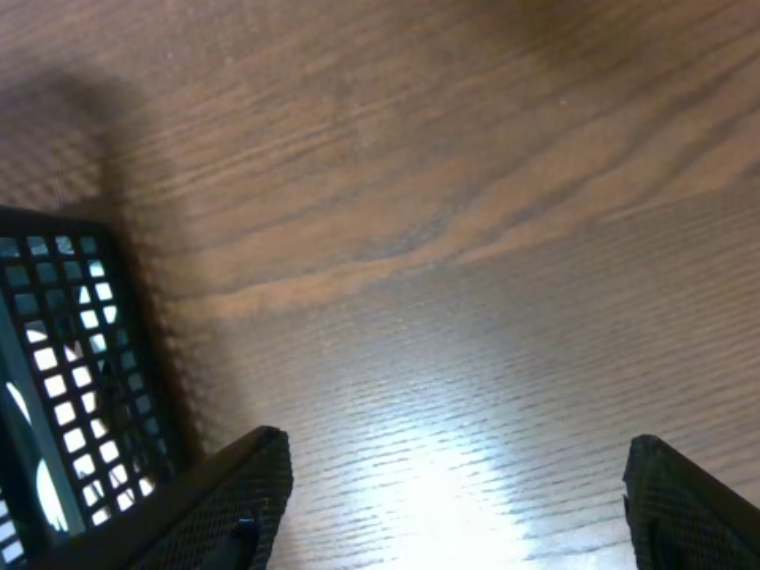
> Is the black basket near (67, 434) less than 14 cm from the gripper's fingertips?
no
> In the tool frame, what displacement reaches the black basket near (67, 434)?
left: 16.6 cm; down: 7.8 cm; forward: 9.8 cm
